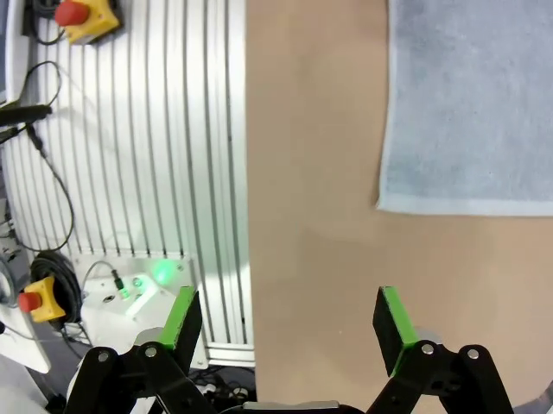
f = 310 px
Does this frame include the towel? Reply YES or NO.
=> YES
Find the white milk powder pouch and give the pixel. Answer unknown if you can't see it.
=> unknown
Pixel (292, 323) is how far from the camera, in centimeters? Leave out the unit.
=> 34.4
